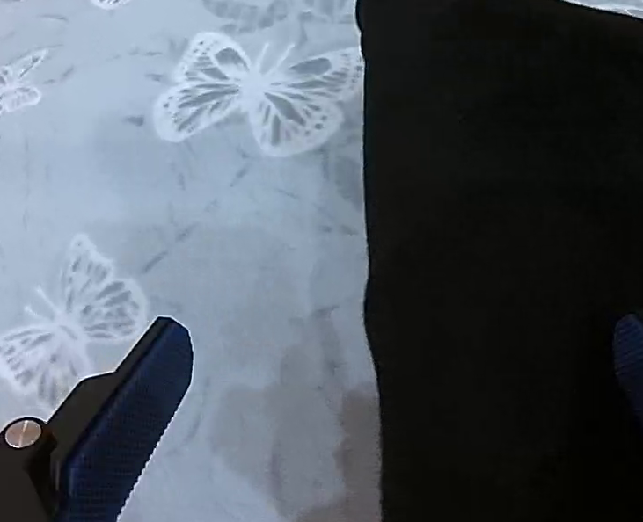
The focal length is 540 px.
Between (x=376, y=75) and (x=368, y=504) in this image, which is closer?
(x=368, y=504)

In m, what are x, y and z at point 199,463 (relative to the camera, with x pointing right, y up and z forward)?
(-0.041, -0.068, 0.168)

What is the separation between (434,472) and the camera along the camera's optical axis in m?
0.137

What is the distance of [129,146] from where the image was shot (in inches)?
9.98

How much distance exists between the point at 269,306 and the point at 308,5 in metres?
0.206

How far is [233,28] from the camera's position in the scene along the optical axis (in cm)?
30.4

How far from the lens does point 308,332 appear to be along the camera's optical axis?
191 millimetres

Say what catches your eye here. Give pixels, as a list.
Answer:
- black pants (579, 250)

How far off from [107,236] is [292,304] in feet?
0.295

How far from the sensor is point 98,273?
21.4 cm

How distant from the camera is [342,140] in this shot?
0.786 feet

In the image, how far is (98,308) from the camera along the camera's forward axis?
20.4cm

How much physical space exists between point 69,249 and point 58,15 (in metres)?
0.233

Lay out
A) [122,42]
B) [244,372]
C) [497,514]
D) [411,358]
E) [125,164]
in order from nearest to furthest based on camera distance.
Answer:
[497,514], [411,358], [244,372], [125,164], [122,42]

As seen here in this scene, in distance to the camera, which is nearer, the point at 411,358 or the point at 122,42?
the point at 411,358

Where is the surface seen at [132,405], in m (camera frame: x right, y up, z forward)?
(-0.037, -0.029, 0.098)

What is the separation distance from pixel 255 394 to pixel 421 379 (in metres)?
0.059

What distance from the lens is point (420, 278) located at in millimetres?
167
